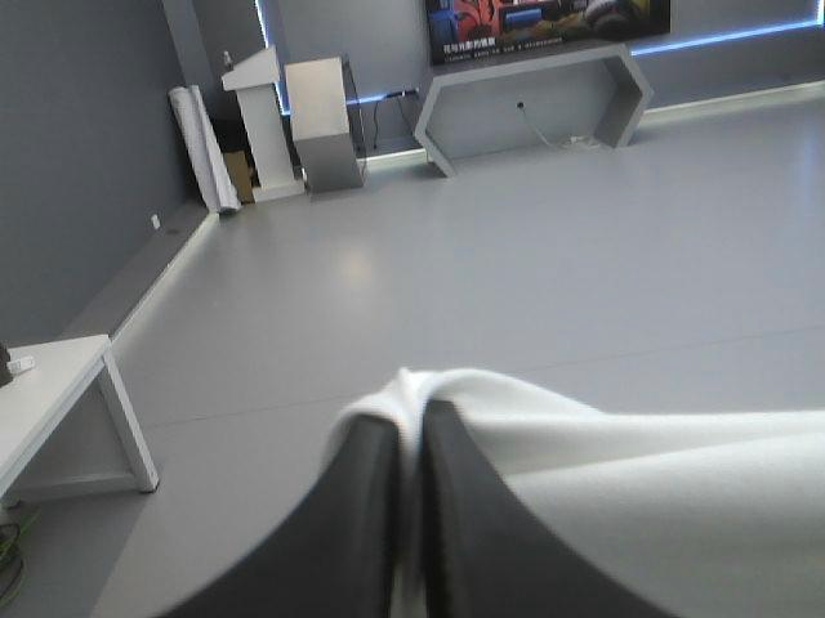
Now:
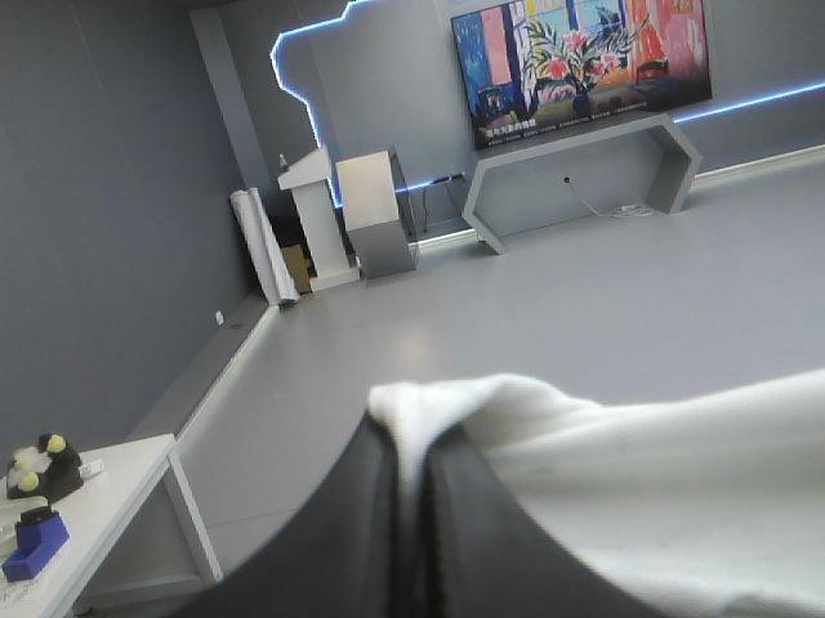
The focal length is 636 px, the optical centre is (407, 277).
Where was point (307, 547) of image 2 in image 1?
on the gripper
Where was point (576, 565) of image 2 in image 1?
on the gripper
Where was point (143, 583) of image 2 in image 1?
[75, 479]
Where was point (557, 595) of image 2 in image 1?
on the gripper
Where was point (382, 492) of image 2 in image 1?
on the gripper
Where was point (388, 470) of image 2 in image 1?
on the gripper
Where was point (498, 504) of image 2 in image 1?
on the gripper
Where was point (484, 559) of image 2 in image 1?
on the gripper
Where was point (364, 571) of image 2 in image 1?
on the gripper
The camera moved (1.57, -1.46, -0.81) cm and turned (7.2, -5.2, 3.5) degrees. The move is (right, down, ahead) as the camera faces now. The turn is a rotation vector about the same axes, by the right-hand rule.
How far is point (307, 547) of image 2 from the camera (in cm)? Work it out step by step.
Same point in image 1: it moves with the camera, so can't triangulate
Estimated depth ≈ 7.1 cm
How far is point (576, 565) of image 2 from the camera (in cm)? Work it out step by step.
Same point in image 1: it moves with the camera, so can't triangulate
Estimated depth ≈ 6.8 cm
